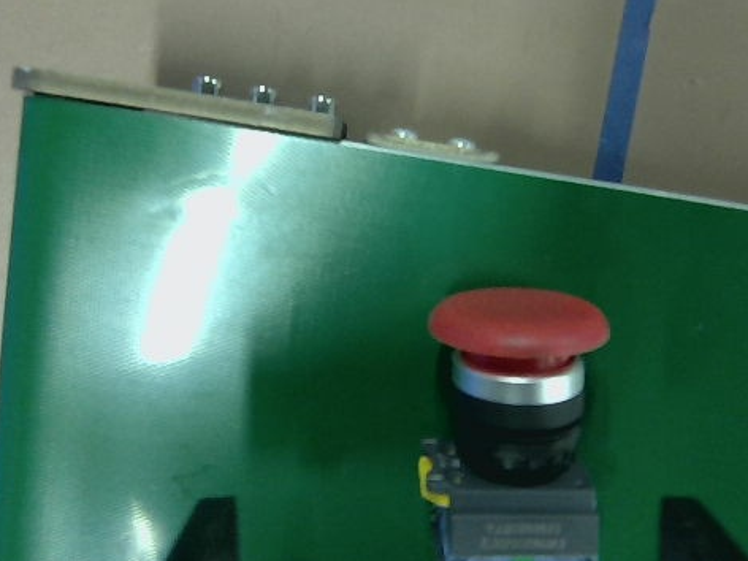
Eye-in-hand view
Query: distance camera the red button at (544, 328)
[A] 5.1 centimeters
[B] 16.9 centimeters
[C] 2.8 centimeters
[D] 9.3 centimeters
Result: B
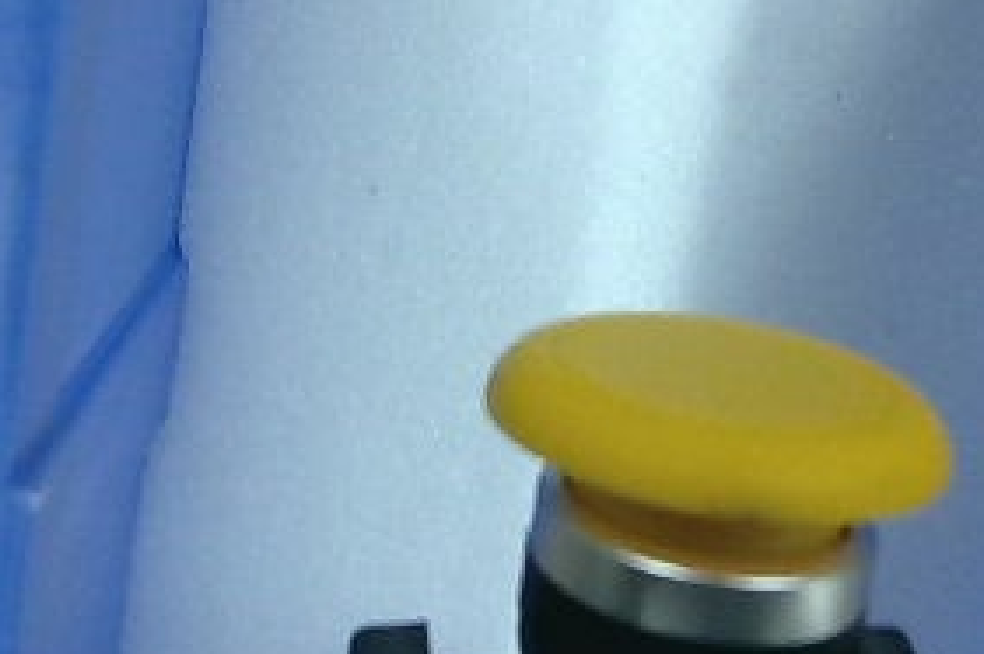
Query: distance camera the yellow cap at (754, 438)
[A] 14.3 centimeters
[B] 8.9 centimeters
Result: A
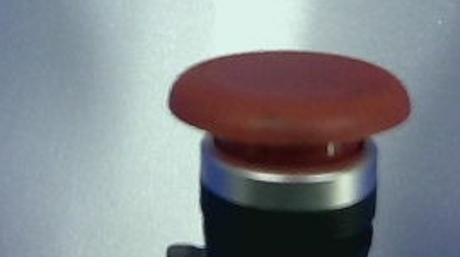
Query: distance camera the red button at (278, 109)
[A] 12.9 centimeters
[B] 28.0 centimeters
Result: A
